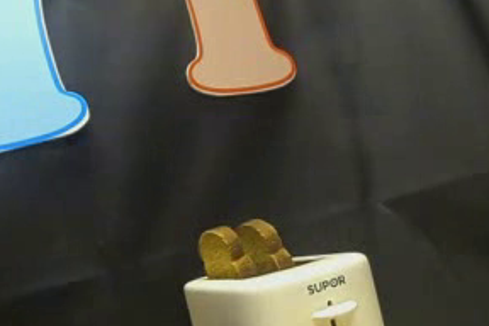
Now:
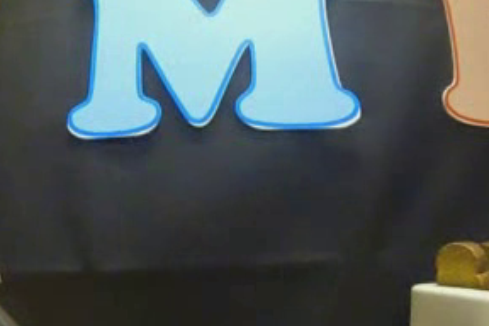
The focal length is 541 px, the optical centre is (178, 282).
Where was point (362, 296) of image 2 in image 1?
[138, 306]
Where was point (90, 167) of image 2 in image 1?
out of view
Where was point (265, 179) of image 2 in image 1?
[5, 205]
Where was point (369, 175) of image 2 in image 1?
[116, 177]
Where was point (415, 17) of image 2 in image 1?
out of view
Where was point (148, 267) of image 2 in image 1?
out of view
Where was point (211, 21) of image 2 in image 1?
out of view
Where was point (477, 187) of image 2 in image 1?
[249, 159]
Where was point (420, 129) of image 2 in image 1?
[168, 114]
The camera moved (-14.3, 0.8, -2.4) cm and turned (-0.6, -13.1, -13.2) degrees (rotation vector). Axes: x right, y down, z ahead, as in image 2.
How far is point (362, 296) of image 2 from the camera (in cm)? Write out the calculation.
Same point in image 1: (138, 306)
Lens distortion: too large to triangulate
Estimated depth ≈ 65.8 cm
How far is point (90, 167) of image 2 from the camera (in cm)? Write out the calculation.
Same point in image 1: out of view, so can't triangulate
Estimated depth ≈ 65.9 cm
